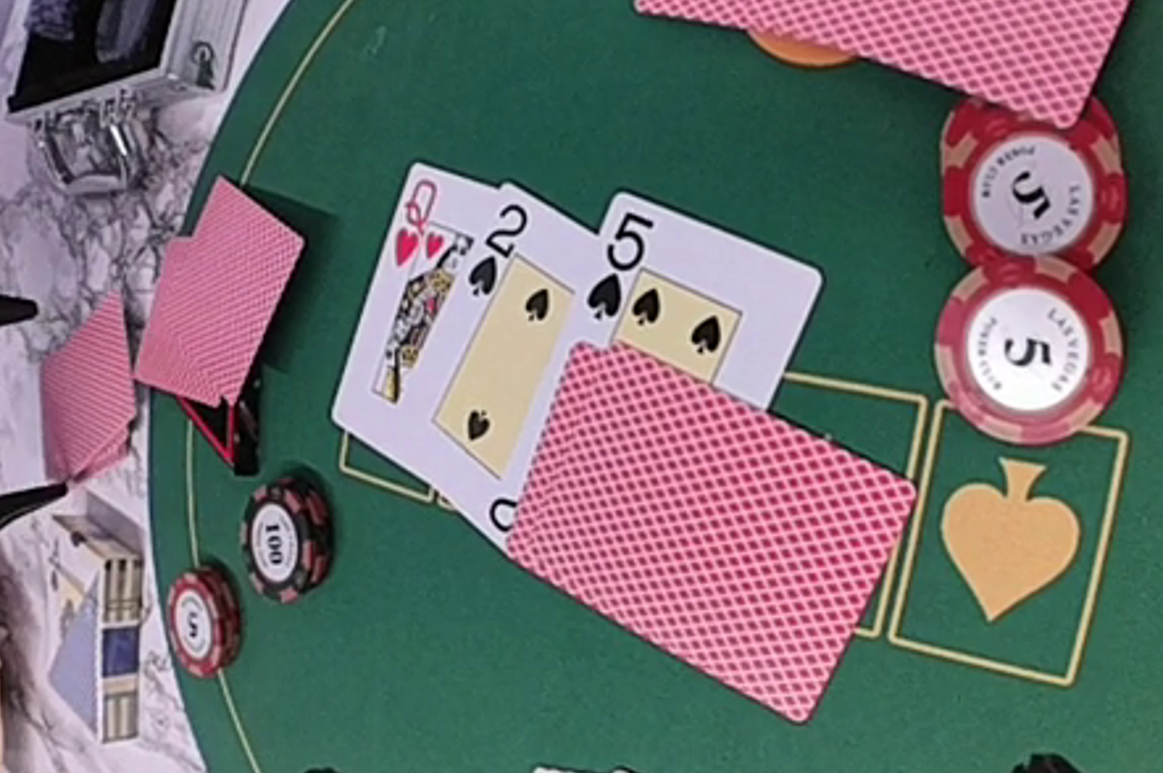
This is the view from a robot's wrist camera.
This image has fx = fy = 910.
Does the red-backed card at (682, 511) fit in 1 inch of space side to side? Return a boolean. false
Need depth of the red-backed card at (682, 511) from the camera. Report lengths in inches. Round it. 9
